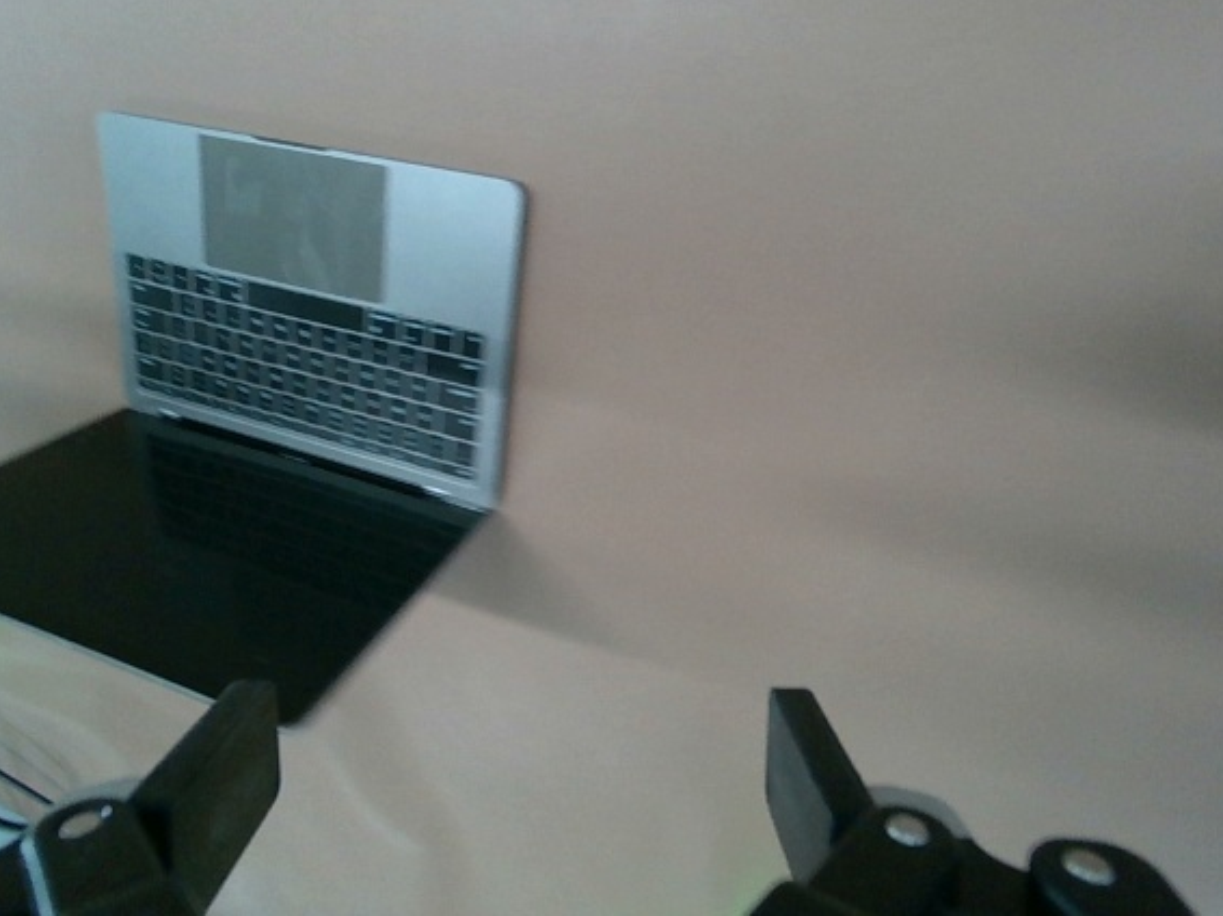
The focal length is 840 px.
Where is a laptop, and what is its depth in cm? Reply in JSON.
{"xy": [240, 526], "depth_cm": 50.3}
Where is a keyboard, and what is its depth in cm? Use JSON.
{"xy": [346, 374], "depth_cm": 54.4}
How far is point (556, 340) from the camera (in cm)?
49.8
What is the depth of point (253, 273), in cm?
54.2
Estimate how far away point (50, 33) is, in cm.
54.0
